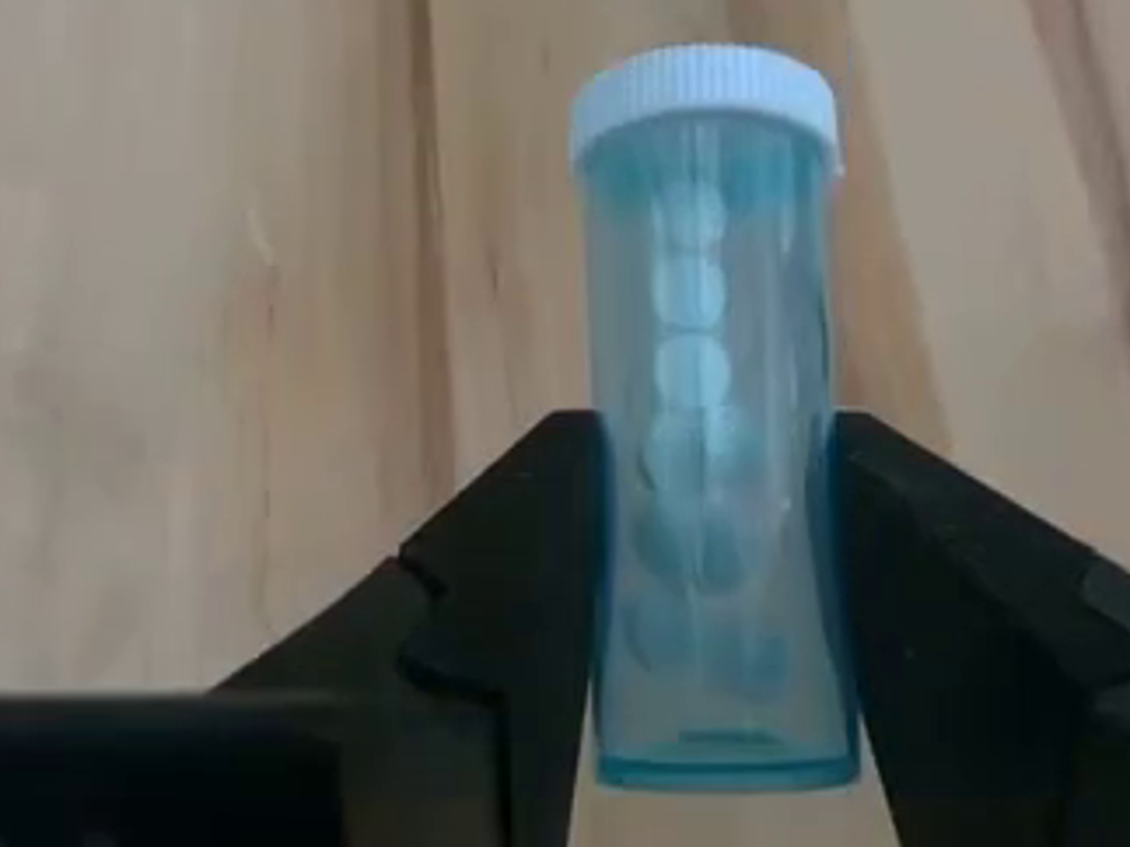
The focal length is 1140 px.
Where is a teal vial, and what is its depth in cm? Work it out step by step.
Location: (704, 446)
Endpoints: (703, 46), (725, 787)
Size in pixels = √((725 - 703)² + (787 - 46)²) = 741 px
Real size ≈ 5.9 cm
Distance from the camera = focal length × real size / size in pixels = 1140 × 5.9 / 741 = 9.1 cm
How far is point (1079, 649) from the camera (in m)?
0.062
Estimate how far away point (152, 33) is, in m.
0.229
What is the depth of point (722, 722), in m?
0.087
